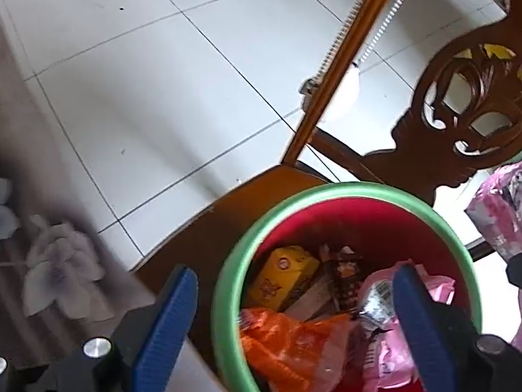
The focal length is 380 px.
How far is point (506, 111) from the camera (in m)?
0.41
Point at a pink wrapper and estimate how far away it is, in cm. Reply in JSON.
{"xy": [513, 208], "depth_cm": 20.7}
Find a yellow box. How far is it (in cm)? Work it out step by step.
Location: (290, 267)
Endpoints: (261, 268), (297, 294)
Apparent size = sqrt((297 - 261)^2 + (294 - 268)^2) = 44 px
Physical size ≈ 4.5 cm
Depth = focal length * physical size / apparent size = 380 * 4.5 / 44 = 38.9 cm
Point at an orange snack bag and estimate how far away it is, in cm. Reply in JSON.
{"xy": [300, 359], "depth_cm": 30.5}
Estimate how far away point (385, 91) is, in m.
1.44
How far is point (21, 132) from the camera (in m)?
0.20
